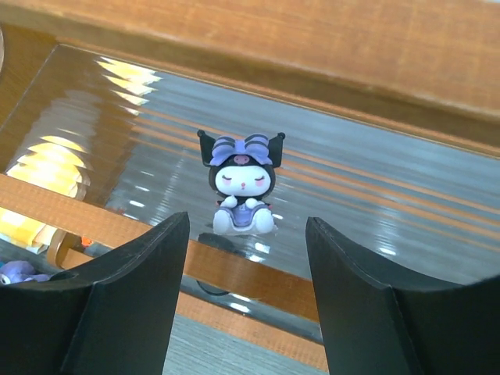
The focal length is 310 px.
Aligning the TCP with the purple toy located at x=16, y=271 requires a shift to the left.
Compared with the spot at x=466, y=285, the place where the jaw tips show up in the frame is higher.
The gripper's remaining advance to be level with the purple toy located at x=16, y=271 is 46 millimetres.
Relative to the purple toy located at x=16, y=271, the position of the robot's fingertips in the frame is higher.
